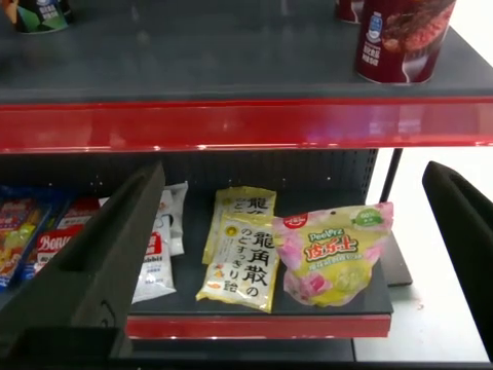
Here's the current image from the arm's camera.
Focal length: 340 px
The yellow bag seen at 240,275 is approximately 5 inches in width.
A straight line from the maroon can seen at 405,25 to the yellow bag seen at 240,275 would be 19 inches long.
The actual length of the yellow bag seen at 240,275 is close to 7 inches.
